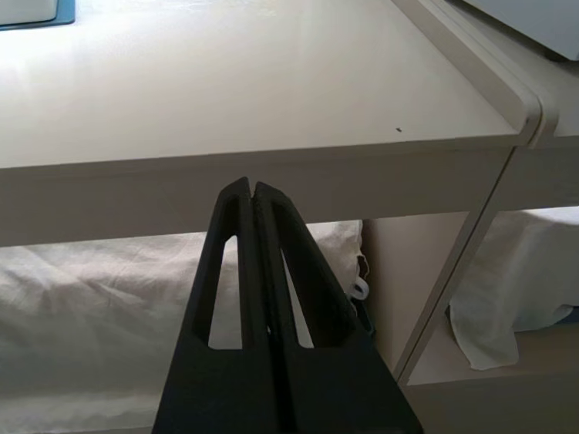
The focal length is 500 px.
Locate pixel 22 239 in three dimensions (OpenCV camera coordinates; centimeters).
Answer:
(-25.8, 2.2, 45.3)

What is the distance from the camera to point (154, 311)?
2.382 ft

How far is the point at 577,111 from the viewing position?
21.00 inches

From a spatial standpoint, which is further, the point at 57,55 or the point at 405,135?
the point at 57,55

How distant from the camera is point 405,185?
508 mm

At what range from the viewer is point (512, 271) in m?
0.850

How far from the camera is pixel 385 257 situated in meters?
0.798

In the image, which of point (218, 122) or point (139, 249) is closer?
point (218, 122)

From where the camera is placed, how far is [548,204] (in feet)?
1.906

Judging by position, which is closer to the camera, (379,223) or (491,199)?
(491,199)

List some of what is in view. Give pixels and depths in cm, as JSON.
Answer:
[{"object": "beige table", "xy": [116, 112], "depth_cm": 46.1}]

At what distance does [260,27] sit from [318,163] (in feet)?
0.837

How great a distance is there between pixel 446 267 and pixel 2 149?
507mm

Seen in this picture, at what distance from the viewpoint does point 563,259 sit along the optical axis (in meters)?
0.837

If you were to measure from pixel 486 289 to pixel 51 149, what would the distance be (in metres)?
0.727

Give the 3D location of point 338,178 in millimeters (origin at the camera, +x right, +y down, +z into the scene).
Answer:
(43, -36, 478)

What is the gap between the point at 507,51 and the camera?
620 millimetres

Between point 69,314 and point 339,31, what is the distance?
0.540 metres
